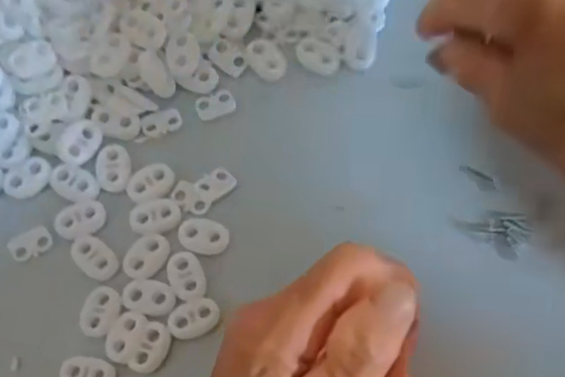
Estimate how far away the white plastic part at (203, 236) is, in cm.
29.4
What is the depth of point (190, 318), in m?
0.283
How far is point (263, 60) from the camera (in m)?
0.315
